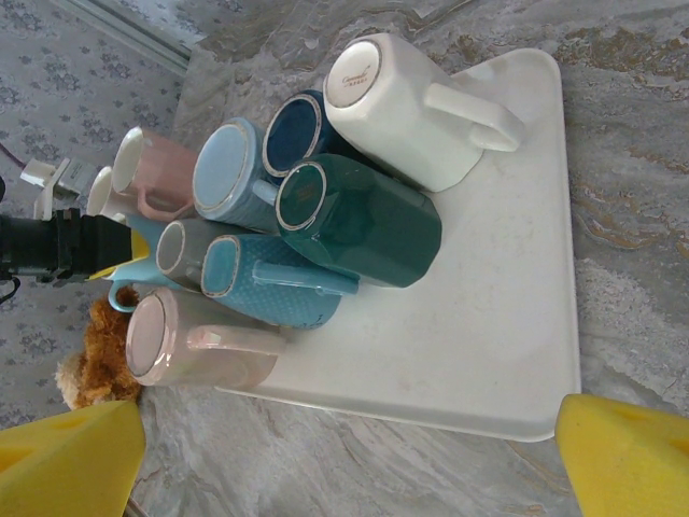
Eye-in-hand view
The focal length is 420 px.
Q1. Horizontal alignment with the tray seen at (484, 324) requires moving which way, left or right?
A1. Right.

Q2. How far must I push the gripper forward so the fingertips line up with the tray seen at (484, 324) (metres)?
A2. 0.172 m.

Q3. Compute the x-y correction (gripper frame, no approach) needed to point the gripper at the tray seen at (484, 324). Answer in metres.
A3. 0.095 m right / 0.092 m down.

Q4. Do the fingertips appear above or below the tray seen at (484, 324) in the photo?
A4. Below.

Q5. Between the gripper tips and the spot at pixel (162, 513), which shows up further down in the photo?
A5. The spot at pixel (162, 513).

